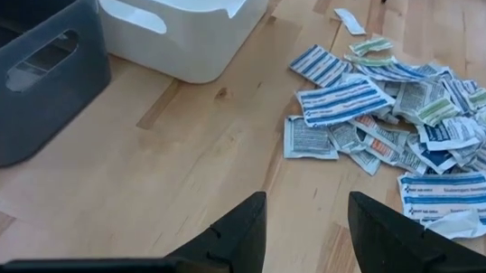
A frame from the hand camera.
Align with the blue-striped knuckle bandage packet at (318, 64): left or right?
Easy: right.
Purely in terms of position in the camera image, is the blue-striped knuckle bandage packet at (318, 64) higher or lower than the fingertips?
The blue-striped knuckle bandage packet at (318, 64) is higher in the camera image.
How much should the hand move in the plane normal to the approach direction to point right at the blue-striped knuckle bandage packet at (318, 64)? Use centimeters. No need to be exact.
You'd move 3 cm to the right and 4 cm up.
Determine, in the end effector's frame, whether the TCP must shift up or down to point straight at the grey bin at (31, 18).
To aim directly at the grey bin at (31, 18), the end effector must shift, in its own frame, up.
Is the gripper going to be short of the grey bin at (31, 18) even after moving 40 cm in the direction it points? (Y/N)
N.
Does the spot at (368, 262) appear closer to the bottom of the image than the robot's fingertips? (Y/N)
Y.
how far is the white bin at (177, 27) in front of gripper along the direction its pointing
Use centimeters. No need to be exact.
Roughly 15 cm.
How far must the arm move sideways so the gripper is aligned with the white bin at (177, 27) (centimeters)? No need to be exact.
Something like 9 cm to the left.
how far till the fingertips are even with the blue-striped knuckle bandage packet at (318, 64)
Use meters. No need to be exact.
That'd be 0.24 m.
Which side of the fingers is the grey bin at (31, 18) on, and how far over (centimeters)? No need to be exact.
Just about 23 cm to the left.
